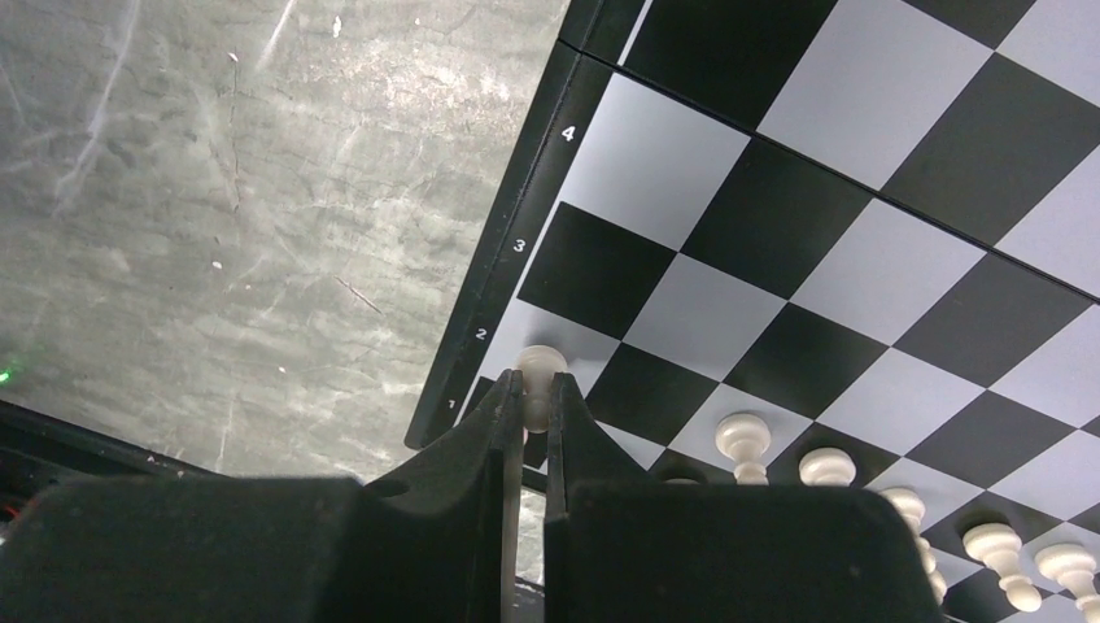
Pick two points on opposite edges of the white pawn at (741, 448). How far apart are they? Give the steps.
Real span ≈ 1.4 cm
Edge pixels: (717, 448), (767, 448)
Apparent span = 767 - 717 = 50 px
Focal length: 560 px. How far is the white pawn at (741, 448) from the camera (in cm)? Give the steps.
Distance from the camera = focal length × real span / apparent span = 560 × 1.4 / 50 = 15.7 cm
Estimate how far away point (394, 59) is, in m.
0.136
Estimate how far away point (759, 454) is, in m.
0.164
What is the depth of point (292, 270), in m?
0.176
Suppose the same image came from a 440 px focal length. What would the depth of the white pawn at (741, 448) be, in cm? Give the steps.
Distance from the camera = focal length × real span / apparent span = 440 × 1.4 / 50 = 12.3 cm
